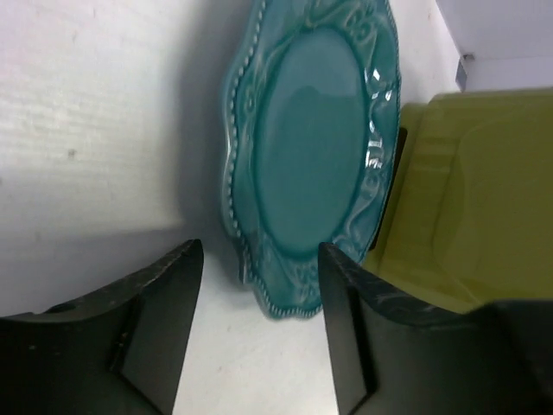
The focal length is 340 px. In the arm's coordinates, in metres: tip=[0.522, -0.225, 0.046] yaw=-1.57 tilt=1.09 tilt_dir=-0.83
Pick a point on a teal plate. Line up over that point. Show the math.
Teal plate: at (311, 147)
Spot straight below the gripper: (255, 248)
Gap right in the picture ≈ 0.068 m
Gap up in the picture ≈ 0.040 m
Picture right, in the arm's axes = (cos(yaw), sin(yaw)) = (cos(-1.57), sin(-1.57)) = (0.001, -1.000)
Picture up, in the arm's axes = (-sin(yaw), cos(yaw)) = (1.000, 0.001)
Move = gap right · picture right + gap up · picture up = 0.068 · (0.001, -1.000) + 0.040 · (1.000, 0.001) = (0.040, -0.068) m
Goal = tip + move = (0.522, -0.225) + (0.040, -0.068) = (0.562, -0.293) m
Length of the move = √(0.040² + (-0.068)²) = 0.079 m
Lined up before moving (within 0.02 m)? 0.079 ≥ 0.02, so no
